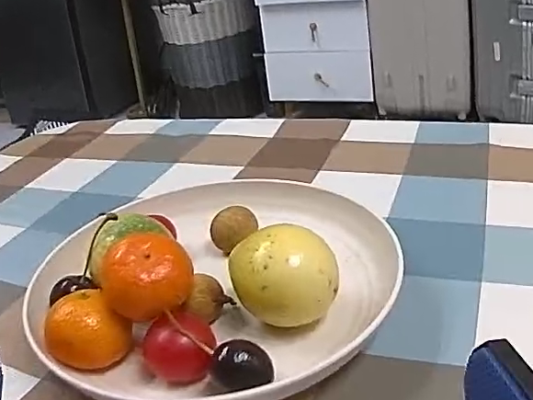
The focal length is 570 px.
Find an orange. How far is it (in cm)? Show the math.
Pixel: (148, 276)
Edge pixels: (104, 294), (186, 254)
Apparent size = sqrt((186 - 104)**2 + (294 - 254)**2) = 91 px
Actual size ~ 5.0 cm
Depth = focal length * actual size / apparent size = 570 * 5.0 / 91 = 31.3 cm
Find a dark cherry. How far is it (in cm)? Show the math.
Pixel: (240, 363)
Edge pixels: (211, 370), (269, 358)
Apparent size = sqrt((269 - 211)**2 + (370 - 358)**2) = 59 px
Actual size ~ 2.9 cm
Depth = focal length * actual size / apparent size = 570 * 2.9 / 59 = 28.0 cm
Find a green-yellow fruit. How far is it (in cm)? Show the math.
Pixel: (286, 272)
Edge pixels: (235, 292), (336, 259)
Apparent size = sqrt((336 - 235)**2 + (292 - 259)**2) = 106 px
Actual size ~ 5.7 cm
Depth = focal length * actual size / apparent size = 570 * 5.7 / 106 = 30.7 cm
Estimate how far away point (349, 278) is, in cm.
35.7
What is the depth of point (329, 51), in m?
1.953
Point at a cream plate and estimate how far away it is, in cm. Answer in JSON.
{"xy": [352, 222], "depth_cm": 38.5}
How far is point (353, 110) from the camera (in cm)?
207.0
